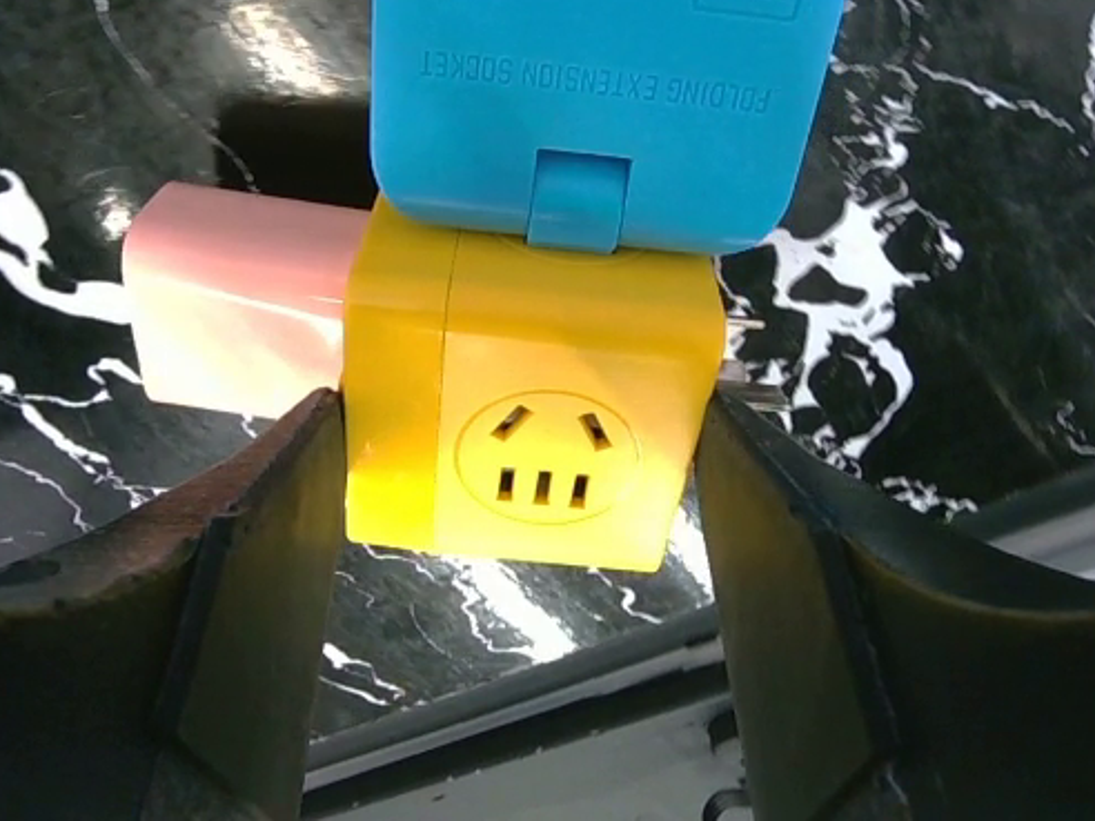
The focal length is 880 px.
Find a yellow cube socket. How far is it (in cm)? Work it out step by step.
Position in the image: (530, 386)
Edge pixels: (342, 365), (697, 429)
Apparent span = √((697 - 342)² + (429 - 365)²) = 361 px
Physical span ≈ 5.6 cm
Distance from the camera = focal length × physical span / apparent span = 880 × 5.6 / 361 = 13.7 cm
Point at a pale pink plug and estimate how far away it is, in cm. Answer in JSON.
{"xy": [234, 277], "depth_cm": 15.3}
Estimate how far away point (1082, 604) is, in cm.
6.1
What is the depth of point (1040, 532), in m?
0.26
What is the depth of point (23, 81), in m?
0.17
